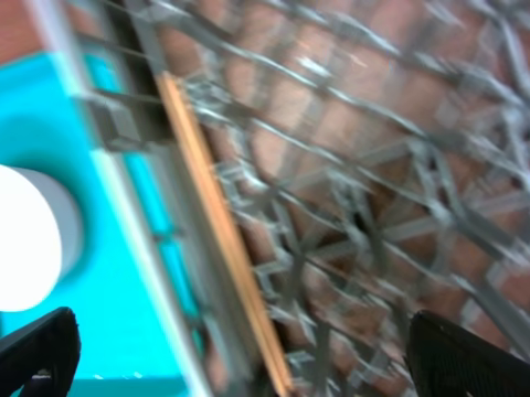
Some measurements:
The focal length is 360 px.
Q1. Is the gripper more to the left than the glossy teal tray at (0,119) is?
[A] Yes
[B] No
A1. B

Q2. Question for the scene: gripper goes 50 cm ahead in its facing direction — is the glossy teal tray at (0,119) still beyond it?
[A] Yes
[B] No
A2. B

